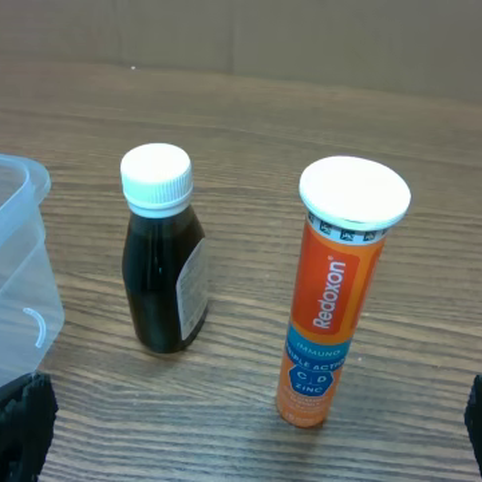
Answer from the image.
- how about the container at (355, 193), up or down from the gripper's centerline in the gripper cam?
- Shift up.
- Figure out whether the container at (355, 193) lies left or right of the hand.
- I'm going with right.
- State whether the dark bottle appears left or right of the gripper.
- Confirmed: left.
